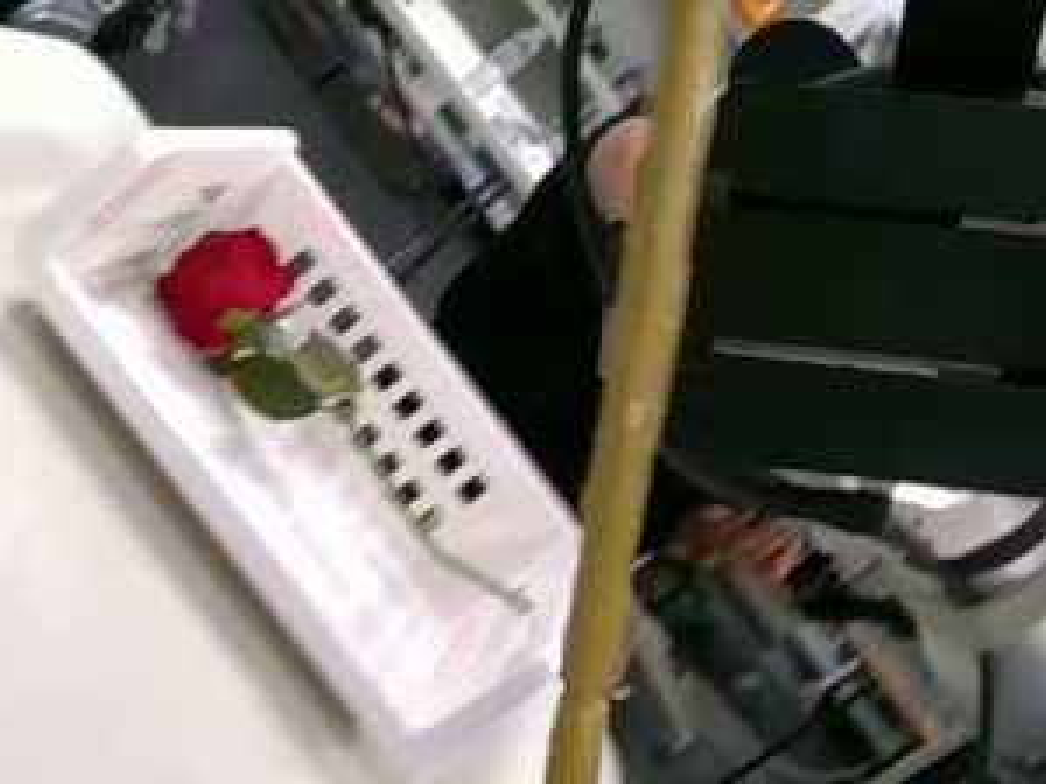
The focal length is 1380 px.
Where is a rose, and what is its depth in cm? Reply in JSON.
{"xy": [201, 292], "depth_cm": 84.9}
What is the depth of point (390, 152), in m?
5.215
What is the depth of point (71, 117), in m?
0.980
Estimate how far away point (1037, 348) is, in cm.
21.7
